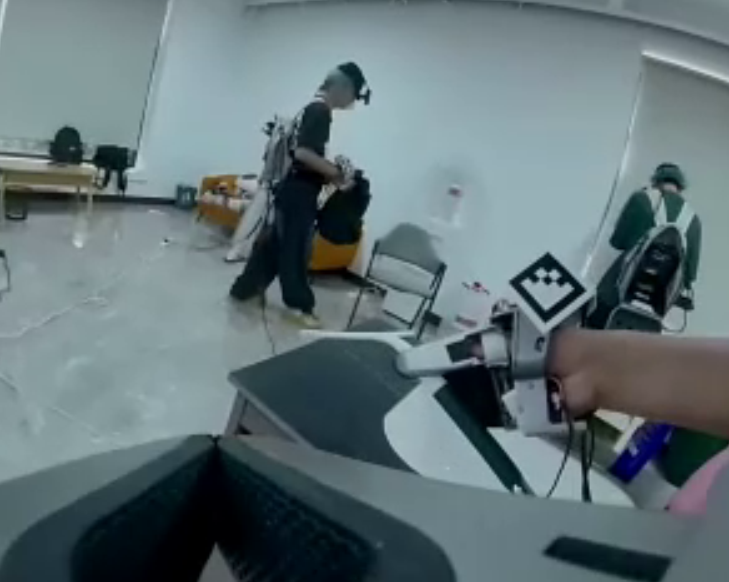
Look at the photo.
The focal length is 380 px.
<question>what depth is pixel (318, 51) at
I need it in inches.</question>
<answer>144.4 in</answer>
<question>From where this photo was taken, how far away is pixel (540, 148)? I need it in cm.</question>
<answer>298.0 cm</answer>
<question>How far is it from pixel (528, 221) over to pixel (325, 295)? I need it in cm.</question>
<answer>173.6 cm</answer>
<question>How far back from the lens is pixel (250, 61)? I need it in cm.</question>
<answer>406.1 cm</answer>
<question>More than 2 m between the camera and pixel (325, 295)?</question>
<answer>yes</answer>
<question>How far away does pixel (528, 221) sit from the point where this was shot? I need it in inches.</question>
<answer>121.7 in</answer>
